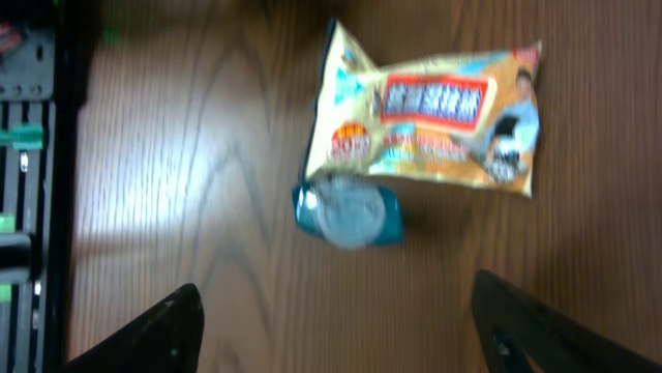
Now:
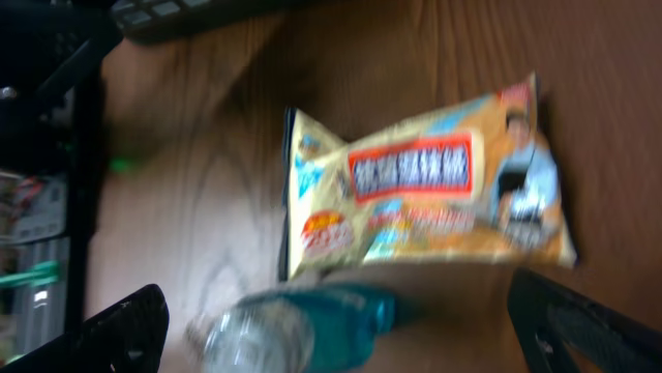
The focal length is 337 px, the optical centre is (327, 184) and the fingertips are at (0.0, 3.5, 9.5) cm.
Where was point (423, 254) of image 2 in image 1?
[421, 173]
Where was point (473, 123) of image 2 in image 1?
[492, 72]
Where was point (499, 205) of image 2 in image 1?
[489, 144]
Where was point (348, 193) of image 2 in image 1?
[377, 110]
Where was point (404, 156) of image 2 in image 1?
[431, 89]
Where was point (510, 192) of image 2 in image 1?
[499, 135]
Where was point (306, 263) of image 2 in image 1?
[328, 166]
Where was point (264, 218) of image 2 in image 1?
[277, 120]
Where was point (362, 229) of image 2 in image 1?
[378, 144]
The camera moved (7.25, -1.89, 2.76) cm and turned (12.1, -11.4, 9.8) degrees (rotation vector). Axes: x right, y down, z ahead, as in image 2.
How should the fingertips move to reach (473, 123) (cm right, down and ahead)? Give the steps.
Match in image 1: (492, 72)
Lens distortion: small
With the camera's turn undone = (492, 72) rotated by (-12.1, 11.4, -9.8) degrees = (554, 105)
Shift in x = 554 − 473 = 81 px
Pixels from centre = 554 − 327 = 227 px
Depth = (focal length × move right − pixels from centre × move ahead) / shift = (337 × 7.25 − 227 × 2.76) / 81 = (2443.25 − 626.52) / 81 = 1816.73 / 81 = 22.4 cm
Right of the camera = (x − centre x) × depth / focal length = (473 − 327) × 22.4 / 337 = 9.7 cm
Down from the camera = (y − centre y) × depth / focal length = (123 − 184) × 22.4 / 337 = -4.1 cm
From the fingertips = (right, down, depth) − fingertips = (9.7, -4.1, 22.4) − (0.0, 3.5, 9.5) = (9.7, -7.6, 12.9) cm
Is that point where the fingertips would close? no
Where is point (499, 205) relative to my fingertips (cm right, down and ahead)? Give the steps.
Match in image 1: (489, 144)
Lens distortion: small
With the camera's turn undone = (489, 144) rotated by (-12.1, 11.4, -9.8) degrees = (574, 179)
Shift in x = 574 − 499 = 75 px
Pixels from centre = 574 − 327 = 247 px
Depth = (focal length × move right − pixels from centre × move ahead) / shift = (337 × 7.25 − 247 × 2.76) / 75 = (2443.25 − 681.72) / 75 = 1761.53 / 75 = 23.5 cm
Right of the camera = (x − centre x) × depth / focal length = (499 − 327) × 23.5 / 337 = 12.0 cm
Down from the camera = (y − centre y) × depth / focal length = (205 − 184) × 23.5 / 337 = 1.5 cm
From the fingertips = (right, down, depth) − fingertips = (12.0, 1.5, 23.5) − (0.0, 3.5, 9.5) = (12.0, -2.0, 14.0) cm
Is that point where the fingertips would close? no
